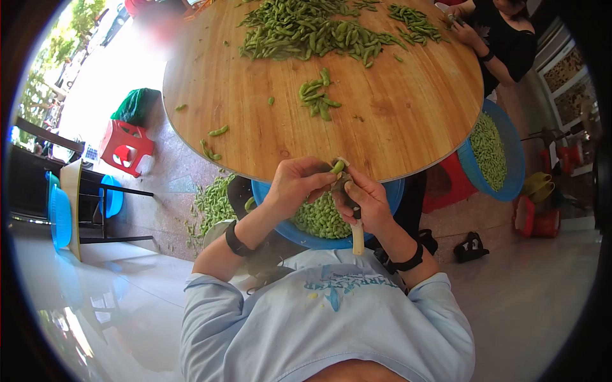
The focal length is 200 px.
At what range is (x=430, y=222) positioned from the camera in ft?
3.464

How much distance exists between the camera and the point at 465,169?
0.556 m

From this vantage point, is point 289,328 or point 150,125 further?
point 150,125

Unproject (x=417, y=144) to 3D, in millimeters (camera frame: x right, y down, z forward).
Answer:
(232, -85, 366)

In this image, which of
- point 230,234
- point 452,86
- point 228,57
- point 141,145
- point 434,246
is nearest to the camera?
point 230,234

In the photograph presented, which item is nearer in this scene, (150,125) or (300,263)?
(300,263)

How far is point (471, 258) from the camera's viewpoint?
2.869 feet

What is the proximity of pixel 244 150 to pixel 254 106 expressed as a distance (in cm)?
10.6

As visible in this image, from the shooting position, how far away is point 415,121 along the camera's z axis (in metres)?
0.375

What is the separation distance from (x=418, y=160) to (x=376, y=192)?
0.517 feet

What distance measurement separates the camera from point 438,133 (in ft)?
1.204

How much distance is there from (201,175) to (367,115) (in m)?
1.199

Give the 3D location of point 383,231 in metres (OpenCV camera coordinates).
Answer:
(0.120, 0.077, 0.296)

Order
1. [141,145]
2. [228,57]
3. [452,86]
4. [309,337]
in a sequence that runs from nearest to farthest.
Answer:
[309,337]
[452,86]
[228,57]
[141,145]

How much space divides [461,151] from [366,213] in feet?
1.844

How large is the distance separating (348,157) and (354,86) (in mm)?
174

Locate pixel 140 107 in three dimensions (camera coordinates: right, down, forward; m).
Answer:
(-1.464, -0.673, 1.124)

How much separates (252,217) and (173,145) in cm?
143.1

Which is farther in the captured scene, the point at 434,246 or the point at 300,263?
the point at 434,246

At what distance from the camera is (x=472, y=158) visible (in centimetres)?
47.9

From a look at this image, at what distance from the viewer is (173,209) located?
1198 mm

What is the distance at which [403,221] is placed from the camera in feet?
2.848

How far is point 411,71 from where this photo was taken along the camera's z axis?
39.4cm
